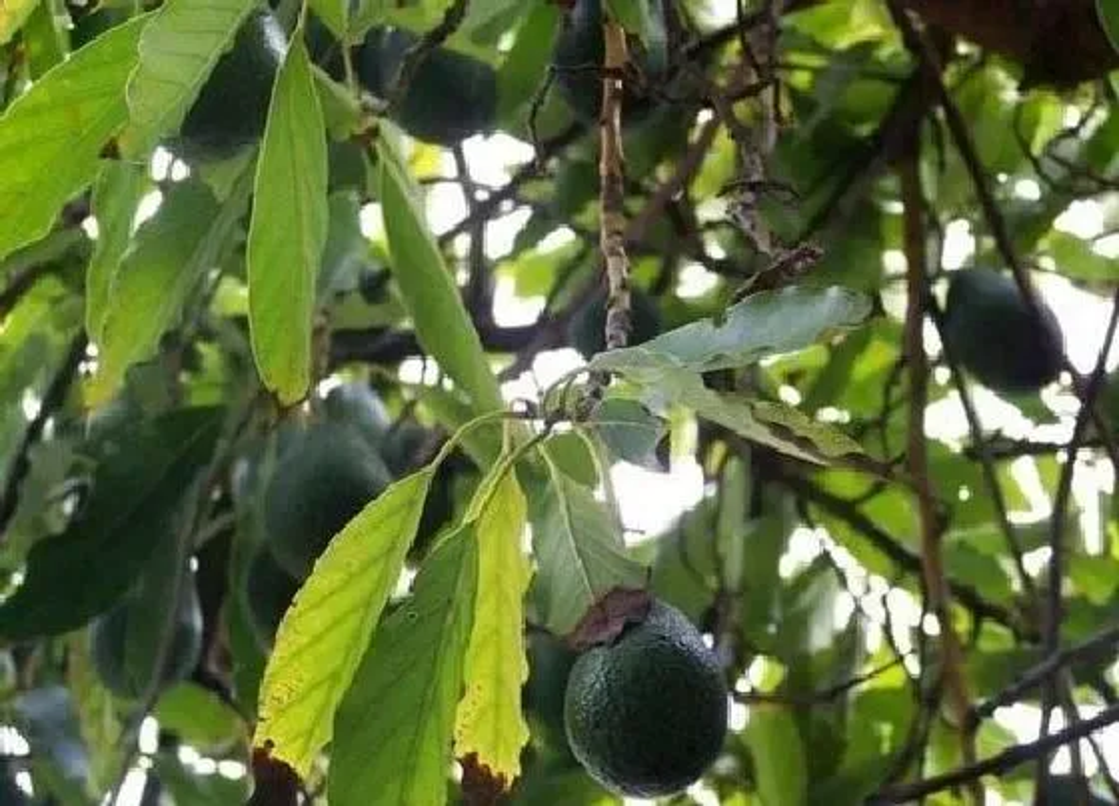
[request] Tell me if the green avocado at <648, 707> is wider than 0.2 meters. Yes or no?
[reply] No
